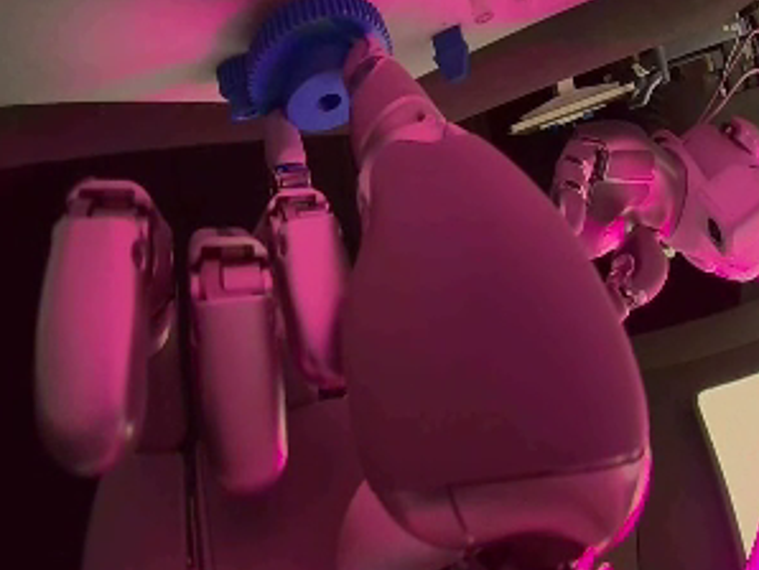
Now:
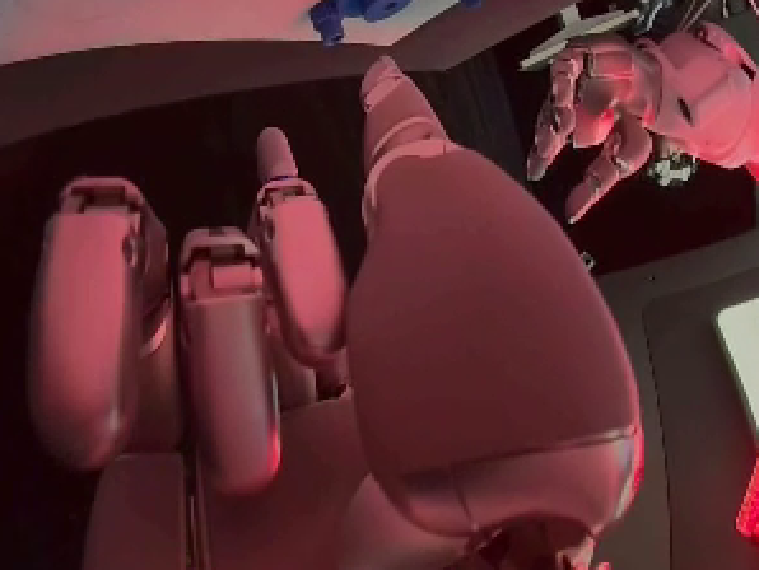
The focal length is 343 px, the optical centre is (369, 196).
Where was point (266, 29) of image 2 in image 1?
[162, 90]
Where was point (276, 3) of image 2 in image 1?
[161, 61]
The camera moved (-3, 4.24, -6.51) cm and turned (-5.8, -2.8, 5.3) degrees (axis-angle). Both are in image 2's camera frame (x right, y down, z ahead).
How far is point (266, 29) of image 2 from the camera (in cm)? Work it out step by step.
In image 1: (162, 90)
Lens distortion: too large to triangulate
Estimated depth ≈ 21.4 cm
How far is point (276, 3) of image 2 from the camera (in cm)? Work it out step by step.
In image 1: (161, 61)
Lens distortion: too large to triangulate
Estimated depth ≈ 18.9 cm
